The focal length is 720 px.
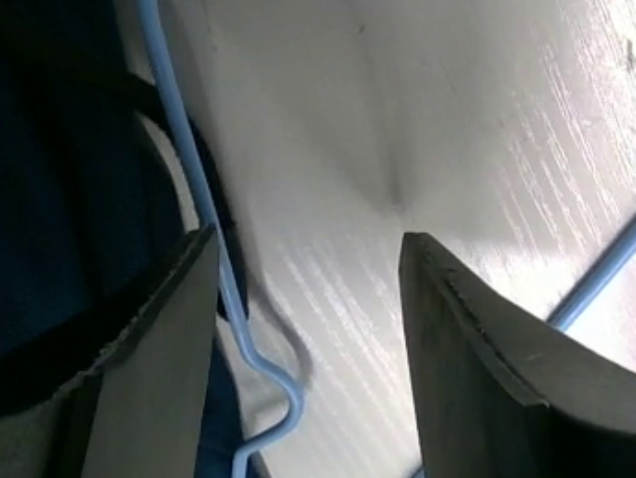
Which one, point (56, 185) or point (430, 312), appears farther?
point (56, 185)

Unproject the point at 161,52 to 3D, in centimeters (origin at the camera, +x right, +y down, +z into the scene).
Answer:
(-3.5, -4.1, 15.8)

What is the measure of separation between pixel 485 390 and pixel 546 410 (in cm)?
1.9

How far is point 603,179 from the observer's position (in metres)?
0.155

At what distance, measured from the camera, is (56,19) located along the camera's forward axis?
160 mm

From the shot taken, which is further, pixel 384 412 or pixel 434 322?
pixel 384 412

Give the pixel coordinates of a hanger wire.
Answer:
[161,58]

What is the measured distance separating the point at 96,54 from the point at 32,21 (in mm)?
15

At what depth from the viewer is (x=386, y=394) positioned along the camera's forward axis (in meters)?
0.191

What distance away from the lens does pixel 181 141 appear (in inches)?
6.41

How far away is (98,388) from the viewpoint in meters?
0.075

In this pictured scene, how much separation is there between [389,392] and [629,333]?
0.060m

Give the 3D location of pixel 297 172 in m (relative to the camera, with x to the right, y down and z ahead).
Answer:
(-0.006, -0.016, 0.171)

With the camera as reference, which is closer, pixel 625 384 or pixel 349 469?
pixel 625 384

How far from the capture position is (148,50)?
16.0 centimetres

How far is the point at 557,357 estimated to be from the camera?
0.283 ft

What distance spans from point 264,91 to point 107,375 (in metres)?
0.099

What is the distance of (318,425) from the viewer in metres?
0.199
